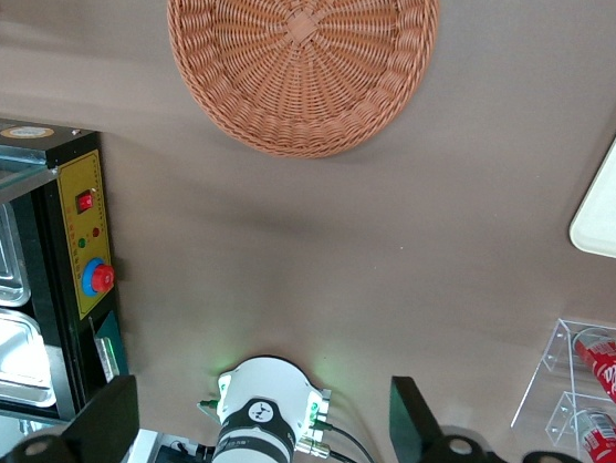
Query: How much distance lies between point (x=271, y=254) and point (x=523, y=106), point to point? Give it in cm. Answer in a sentence.
Result: Taking depth into account, point (x=271, y=254) and point (x=523, y=106) are 38.9 centimeters apart.
Query: If I'm looking through this camera, how far away is point (x=254, y=158)? Give it in cm. Answer in a sentence.
Result: The estimated depth of point (x=254, y=158) from the camera is 59.3 centimeters.
Query: How far apart, point to point, are point (x=273, y=412) and point (x=247, y=60)? Give it in cm. Answer in a sentence.
Result: The actual distance between point (x=273, y=412) and point (x=247, y=60) is close to 49.1 centimeters.
Query: Is the distance from the camera to point (x=247, y=60) smaller than the distance from the camera to point (x=273, y=412)? Write 1 for yes and 0 for no.
Result: 1
Query: how far away is point (x=271, y=254) from the camera in this shot
Give it in cm. Tell me briefly.
Result: The image puts point (x=271, y=254) at a depth of 65.4 centimeters.
Query: what is distance of point (x=523, y=106) to the camera
Give it in cm. Answer in a sentence.
Result: In this image, the depth of point (x=523, y=106) is roughly 52.7 centimeters.
Query: i need the depth for point (x=154, y=94)
Give it in cm. Tell me briefly.
Result: The depth of point (x=154, y=94) is 57.2 centimeters.
Query: How far off is point (x=230, y=137) from whoever took this picture? Give it in cm. Tell me briefly.
Result: Along the camera's viewing axis, point (x=230, y=137) is 58.5 centimeters out.
